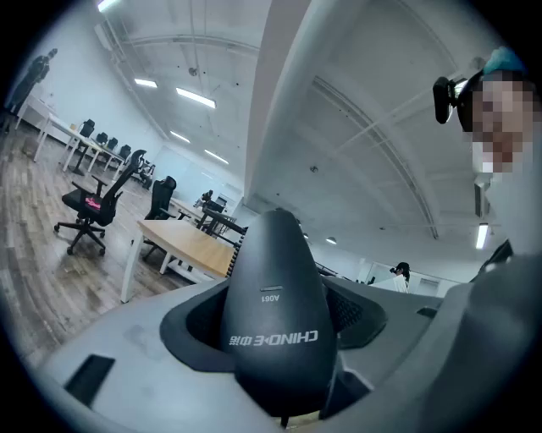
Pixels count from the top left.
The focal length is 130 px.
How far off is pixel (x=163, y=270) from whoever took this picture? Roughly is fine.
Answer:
1.2 m
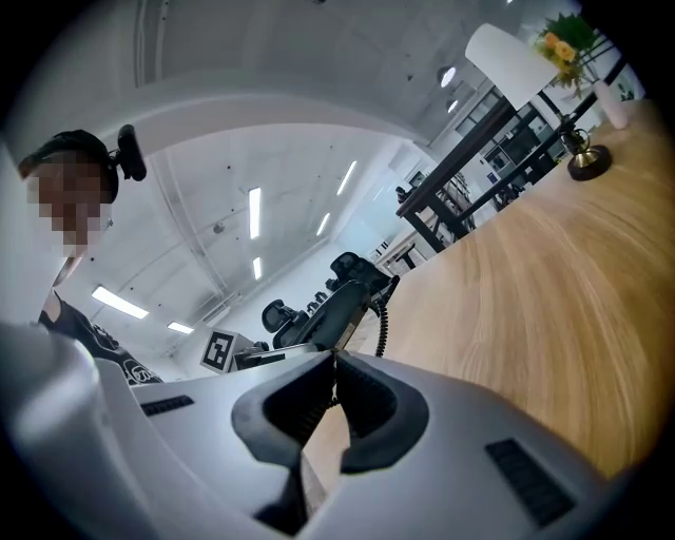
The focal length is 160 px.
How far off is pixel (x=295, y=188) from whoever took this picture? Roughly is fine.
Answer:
3.9 m
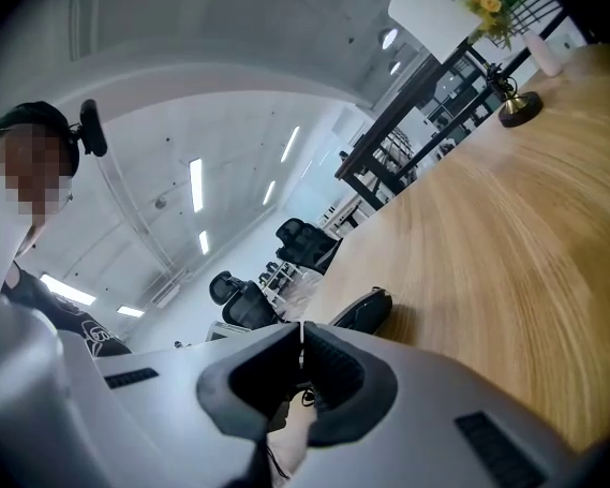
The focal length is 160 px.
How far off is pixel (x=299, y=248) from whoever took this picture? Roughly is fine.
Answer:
1.4 m
